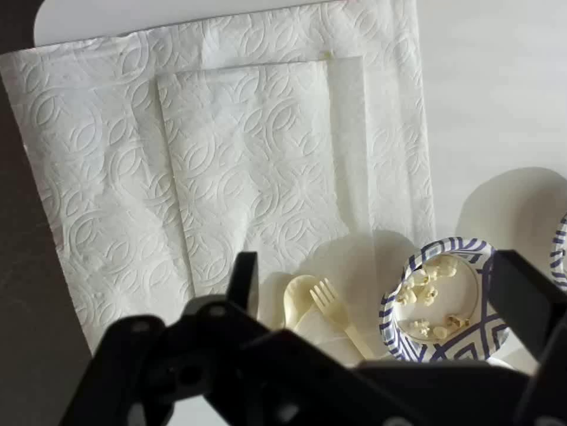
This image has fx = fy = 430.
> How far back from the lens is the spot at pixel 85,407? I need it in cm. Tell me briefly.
Depth: 8.3cm.
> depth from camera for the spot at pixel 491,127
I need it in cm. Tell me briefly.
I'd say 43.3cm.
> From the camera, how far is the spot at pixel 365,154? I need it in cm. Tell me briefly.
It's 41.6cm away.
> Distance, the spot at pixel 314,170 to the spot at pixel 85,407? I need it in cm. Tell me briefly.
Straight line: 34.4cm.
